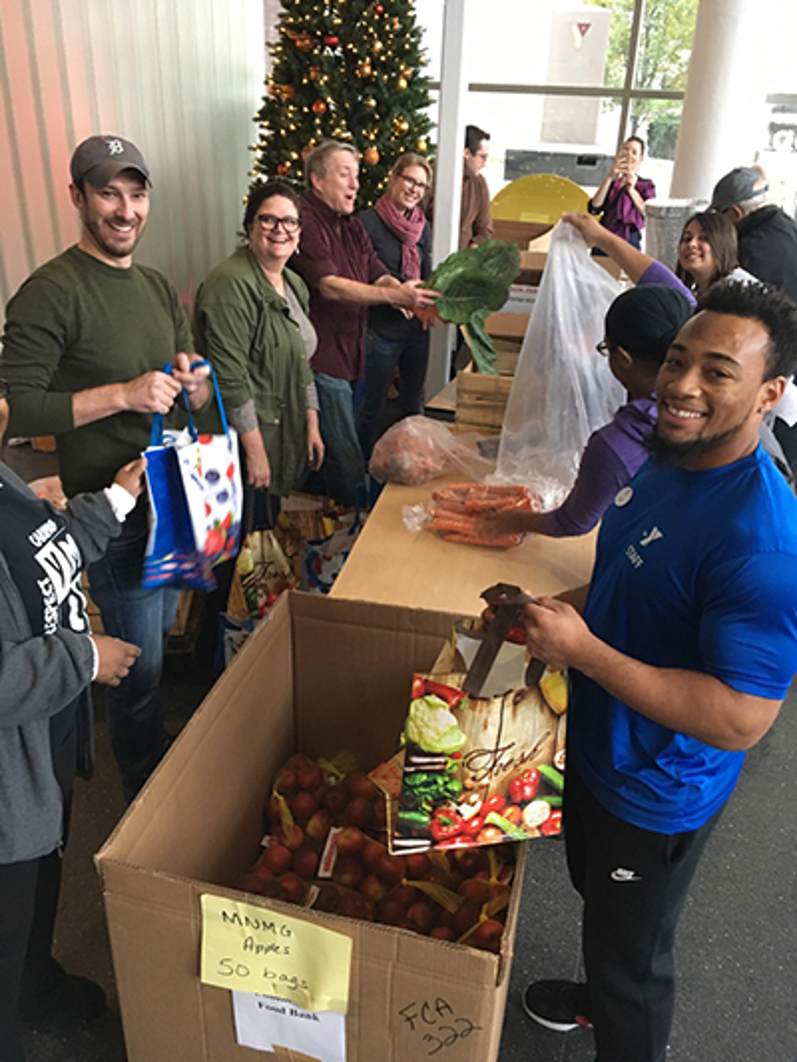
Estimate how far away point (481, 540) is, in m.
1.819
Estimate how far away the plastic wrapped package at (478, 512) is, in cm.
191.1
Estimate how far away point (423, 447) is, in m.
2.191
